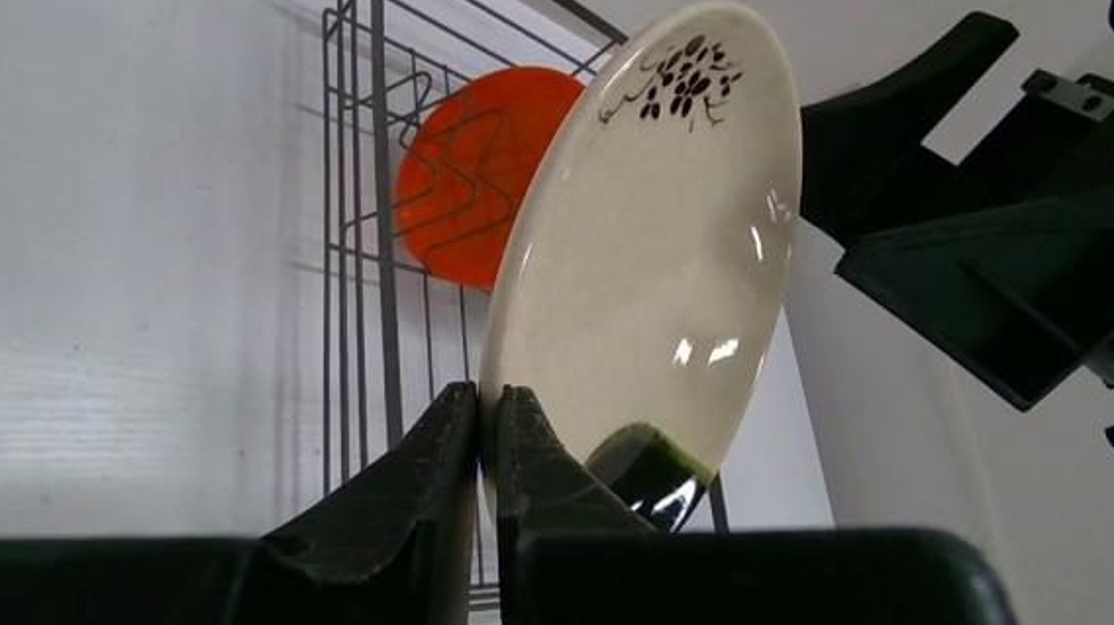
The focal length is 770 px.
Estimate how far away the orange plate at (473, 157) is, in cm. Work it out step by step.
Real span ≈ 14.3 cm
Edges: (427, 267), (519, 67)
Span in the image = sqrt((519 - 427)^2 + (267 - 67)^2) = 220 px
Depth = focal length * real span / span in the image = 770 * 14.3 / 220 = 50.0 cm
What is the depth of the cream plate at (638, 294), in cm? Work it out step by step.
Real span ≈ 10.9 cm
Edges: (592, 450), (723, 3)
Span in the image = sqrt((723 - 592)^2 + (450 - 3)^2) = 466 px
Depth = focal length * real span / span in the image = 770 * 10.9 / 466 = 18.0 cm
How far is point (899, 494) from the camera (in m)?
0.843
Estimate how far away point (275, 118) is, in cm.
46.7
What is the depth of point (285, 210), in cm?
45.2
